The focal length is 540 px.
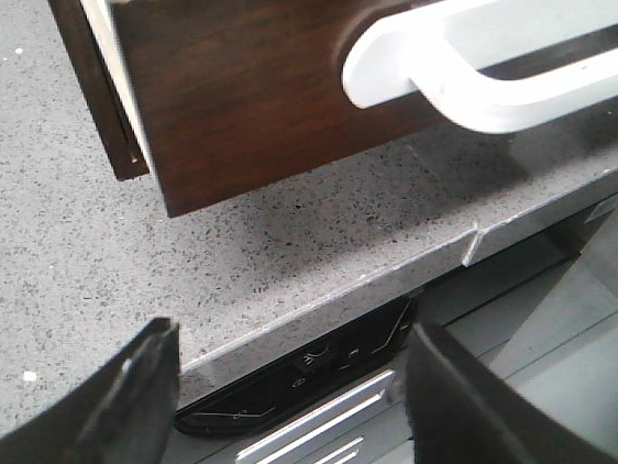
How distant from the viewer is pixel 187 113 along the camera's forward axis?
0.134 meters

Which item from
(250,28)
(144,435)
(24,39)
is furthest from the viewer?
(24,39)

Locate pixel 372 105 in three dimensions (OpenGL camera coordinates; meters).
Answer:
(0.019, 0.038, -0.160)

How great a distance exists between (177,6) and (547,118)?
101 millimetres

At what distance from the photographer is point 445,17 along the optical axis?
143mm

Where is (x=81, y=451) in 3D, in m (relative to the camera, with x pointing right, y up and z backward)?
(-0.027, -0.026, -0.067)

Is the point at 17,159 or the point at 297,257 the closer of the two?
the point at 297,257

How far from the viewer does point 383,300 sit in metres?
0.315

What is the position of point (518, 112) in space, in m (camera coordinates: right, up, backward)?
(0.054, 0.031, -0.141)

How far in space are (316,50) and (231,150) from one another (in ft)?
0.121

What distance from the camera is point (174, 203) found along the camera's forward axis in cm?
16.1

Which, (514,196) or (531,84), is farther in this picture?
(514,196)

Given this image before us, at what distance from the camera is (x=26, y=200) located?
12.05 inches

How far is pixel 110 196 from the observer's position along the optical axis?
31.0 centimetres

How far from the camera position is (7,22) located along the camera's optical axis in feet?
1.297

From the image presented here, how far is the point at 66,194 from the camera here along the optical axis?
12.20 inches

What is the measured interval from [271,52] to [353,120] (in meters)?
0.044

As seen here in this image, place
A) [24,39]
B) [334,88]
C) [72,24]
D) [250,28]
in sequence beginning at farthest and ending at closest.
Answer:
[24,39] → [72,24] → [334,88] → [250,28]

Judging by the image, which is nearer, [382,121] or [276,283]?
[382,121]

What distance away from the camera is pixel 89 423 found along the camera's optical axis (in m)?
0.073

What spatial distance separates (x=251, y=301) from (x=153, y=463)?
180mm

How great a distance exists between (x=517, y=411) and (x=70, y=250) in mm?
260

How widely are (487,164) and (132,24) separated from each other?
0.268m
